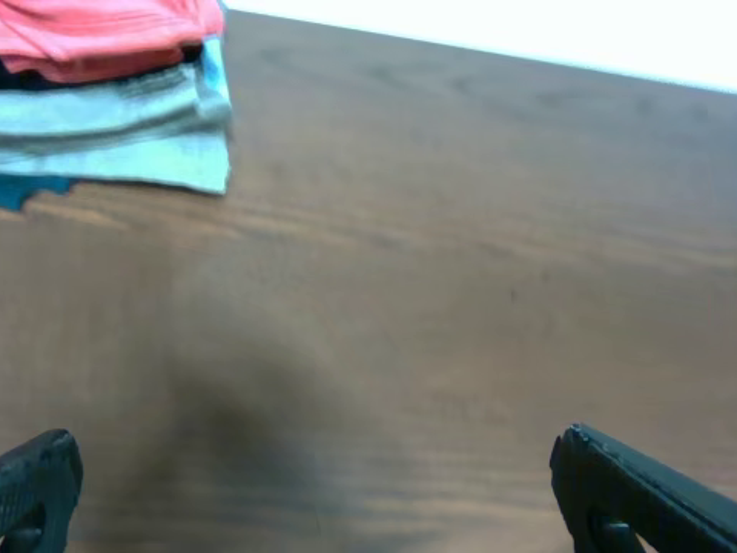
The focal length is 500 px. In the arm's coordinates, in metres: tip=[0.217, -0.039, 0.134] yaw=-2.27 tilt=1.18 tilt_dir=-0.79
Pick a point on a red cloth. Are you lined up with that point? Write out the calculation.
Red cloth: pixel (85, 40)
Where the gripper would land, going straight down: below the image
Error right in the image: about -0.118 m
Error up in the image: about 0.234 m
Image right, in the arm's axes = (cos(yaw), sin(yaw)) = (cos(-2.27), sin(-2.27)) = (-0.644, -0.765)
Image up, in the arm's axes = (-sin(yaw), cos(yaw)) = (0.765, -0.644)
Move = error right * image right + error up * image up = -0.118 * (-0.644, -0.765) + 0.234 * (0.765, -0.644) = (0.255, -0.060) m
Goal = tip + move = (0.217, -0.039) + (0.255, -0.060) = (0.472, -0.099) m
Length of the move = sqrt(0.255^2 + (-0.060)^2) = 0.262 m
Lined up (within 0.02 m)? 0.262 >= 0.02, so no
